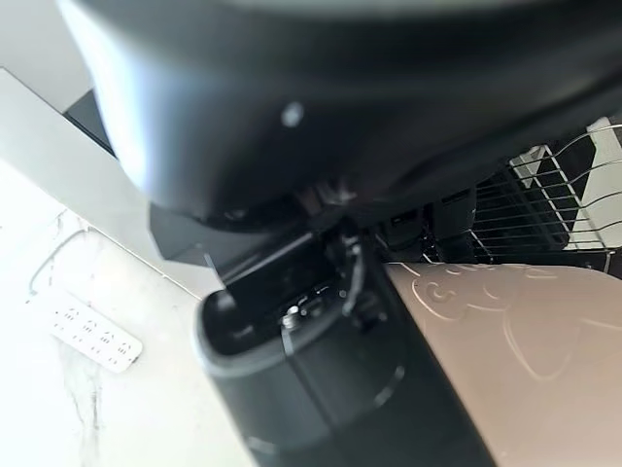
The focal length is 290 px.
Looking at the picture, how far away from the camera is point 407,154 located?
6.2 centimetres

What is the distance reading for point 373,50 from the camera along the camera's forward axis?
0.157 ft

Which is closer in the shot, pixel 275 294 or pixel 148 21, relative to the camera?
pixel 148 21

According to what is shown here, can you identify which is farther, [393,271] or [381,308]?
[393,271]

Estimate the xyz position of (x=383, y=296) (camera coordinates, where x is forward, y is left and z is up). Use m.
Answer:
(0.064, -0.016, -0.012)

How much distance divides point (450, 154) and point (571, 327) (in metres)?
0.049

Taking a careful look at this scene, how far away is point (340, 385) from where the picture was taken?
6.2 centimetres

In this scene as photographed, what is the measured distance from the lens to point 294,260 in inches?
2.73

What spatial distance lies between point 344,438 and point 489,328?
0.039 m

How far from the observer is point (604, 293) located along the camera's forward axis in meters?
0.081

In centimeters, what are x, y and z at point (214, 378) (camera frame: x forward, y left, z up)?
(6.7, 2.2, -3.1)

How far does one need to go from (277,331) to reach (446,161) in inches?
2.16

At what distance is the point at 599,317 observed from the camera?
0.072 meters

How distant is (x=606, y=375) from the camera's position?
6.2cm

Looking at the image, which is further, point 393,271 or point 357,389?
point 393,271

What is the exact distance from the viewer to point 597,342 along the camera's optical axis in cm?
6.7

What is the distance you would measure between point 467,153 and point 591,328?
0.051 m

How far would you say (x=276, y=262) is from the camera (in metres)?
0.069

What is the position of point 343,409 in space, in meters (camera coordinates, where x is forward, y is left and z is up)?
(0.062, -0.007, -0.035)

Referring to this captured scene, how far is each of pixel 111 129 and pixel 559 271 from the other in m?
0.130
